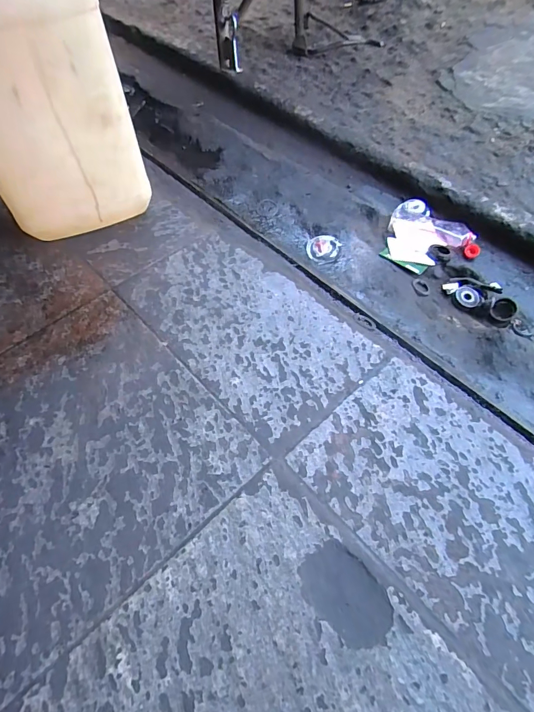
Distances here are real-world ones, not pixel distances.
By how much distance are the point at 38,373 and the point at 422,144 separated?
71.7 centimetres

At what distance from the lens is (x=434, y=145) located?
70.3 cm

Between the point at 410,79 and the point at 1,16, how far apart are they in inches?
31.97

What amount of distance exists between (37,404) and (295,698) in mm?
346

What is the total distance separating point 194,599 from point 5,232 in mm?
526

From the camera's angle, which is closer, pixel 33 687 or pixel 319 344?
pixel 33 687

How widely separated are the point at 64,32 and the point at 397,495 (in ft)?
1.711

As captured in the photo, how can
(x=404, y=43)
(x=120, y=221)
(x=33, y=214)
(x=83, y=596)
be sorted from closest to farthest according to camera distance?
(x=83, y=596)
(x=33, y=214)
(x=120, y=221)
(x=404, y=43)

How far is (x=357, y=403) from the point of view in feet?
1.334

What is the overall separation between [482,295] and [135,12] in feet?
3.746

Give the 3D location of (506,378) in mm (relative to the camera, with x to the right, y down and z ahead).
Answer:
(277, 26, 455)

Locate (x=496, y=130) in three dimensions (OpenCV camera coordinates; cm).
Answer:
(43.6, -42.8, 74.5)

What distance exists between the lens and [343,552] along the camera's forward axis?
1.079ft

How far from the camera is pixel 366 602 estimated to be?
31.1 centimetres

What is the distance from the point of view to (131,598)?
31.4 cm

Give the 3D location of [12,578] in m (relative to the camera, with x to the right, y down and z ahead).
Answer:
(-0.209, 0.182, 0.323)

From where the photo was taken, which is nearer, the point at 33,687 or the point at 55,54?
the point at 33,687

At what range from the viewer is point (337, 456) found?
0.376m

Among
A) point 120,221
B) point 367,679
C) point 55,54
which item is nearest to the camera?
point 367,679

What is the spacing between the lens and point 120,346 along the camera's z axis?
442 mm

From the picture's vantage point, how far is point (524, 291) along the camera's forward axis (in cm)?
56.7

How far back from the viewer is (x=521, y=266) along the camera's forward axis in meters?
0.586

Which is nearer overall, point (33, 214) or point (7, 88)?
point (7, 88)
